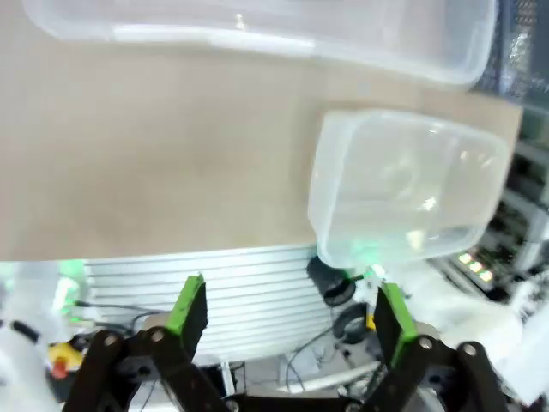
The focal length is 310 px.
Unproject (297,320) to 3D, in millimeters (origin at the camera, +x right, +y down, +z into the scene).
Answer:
(61, 295, 799)

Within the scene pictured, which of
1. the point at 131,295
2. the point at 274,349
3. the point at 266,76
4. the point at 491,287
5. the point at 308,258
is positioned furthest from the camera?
the point at 491,287

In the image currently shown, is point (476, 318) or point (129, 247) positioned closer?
point (129, 247)

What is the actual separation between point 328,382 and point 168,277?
1.914 feet

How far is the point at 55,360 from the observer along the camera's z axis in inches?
21.98

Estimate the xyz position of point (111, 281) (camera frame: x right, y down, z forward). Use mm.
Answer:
(-342, 148, 578)

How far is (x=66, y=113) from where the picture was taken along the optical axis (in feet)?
0.999

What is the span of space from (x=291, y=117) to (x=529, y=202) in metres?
1.475

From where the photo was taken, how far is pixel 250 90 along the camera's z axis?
0.362 m

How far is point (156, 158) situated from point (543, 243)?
1720 millimetres

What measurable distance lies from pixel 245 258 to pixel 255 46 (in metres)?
0.440

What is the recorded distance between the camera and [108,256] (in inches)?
15.88

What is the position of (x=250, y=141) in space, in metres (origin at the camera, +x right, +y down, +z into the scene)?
(-0.032, -0.089, 0.391)

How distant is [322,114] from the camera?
0.402m

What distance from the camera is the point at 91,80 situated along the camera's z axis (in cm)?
29.8

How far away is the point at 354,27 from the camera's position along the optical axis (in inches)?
14.06

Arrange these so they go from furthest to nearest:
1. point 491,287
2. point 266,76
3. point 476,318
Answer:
point 491,287 > point 476,318 > point 266,76

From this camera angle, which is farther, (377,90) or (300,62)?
(377,90)

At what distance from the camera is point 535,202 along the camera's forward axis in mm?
1149

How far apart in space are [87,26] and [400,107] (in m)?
0.441

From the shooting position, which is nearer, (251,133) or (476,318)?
(251,133)

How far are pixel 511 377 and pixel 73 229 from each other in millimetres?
1916

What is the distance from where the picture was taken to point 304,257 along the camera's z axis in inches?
27.75
